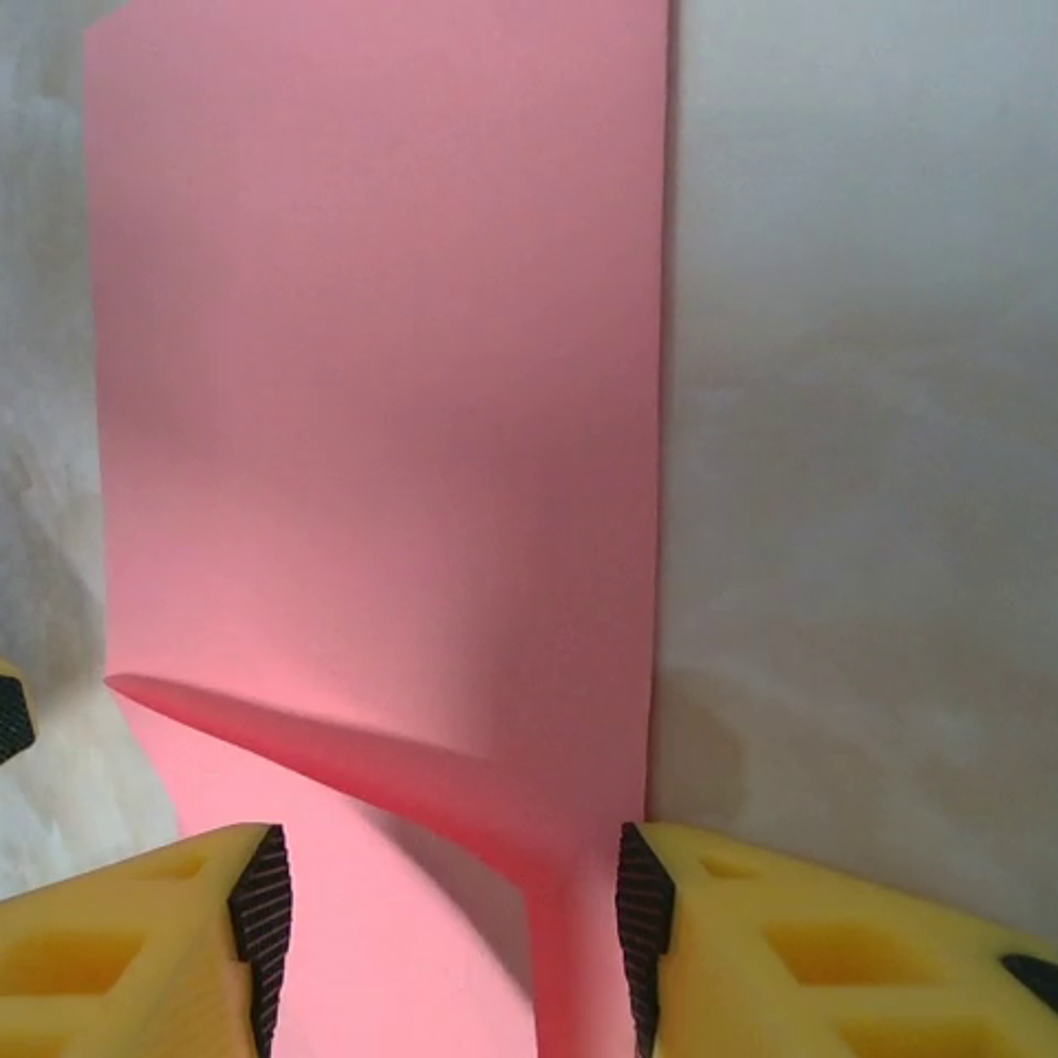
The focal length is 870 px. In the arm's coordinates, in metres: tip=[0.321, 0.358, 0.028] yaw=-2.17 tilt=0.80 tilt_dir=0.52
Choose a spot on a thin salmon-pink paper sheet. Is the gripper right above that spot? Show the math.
Thin salmon-pink paper sheet: at (378, 210)
Where the gripper would land: (543, 818)
Gap right in the picture: about -0.026 m
Gap up in the picture: about 0.075 m
Picture right, in the arm's axes = (cos(yaw), sin(yaw)) = (cos(-2.17), sin(-2.17)) = (-0.564, -0.826)
Picture up, in the arm's axes = (-sin(yaw), cos(yaw)) = (0.826, -0.564)
Move = gap right * picture right + gap up * picture up = -0.026 * (-0.564, -0.826) + 0.075 * (0.826, -0.564) = (0.077, -0.021) m
Goal = tip + move = (0.321, 0.358) + (0.077, -0.021) = (0.398, 0.337) m
Length of the move = sqrt(0.077^2 + (-0.021)^2) = 0.080 m
Lined up (within 0.02 m)? 0.080 >= 0.02, so no
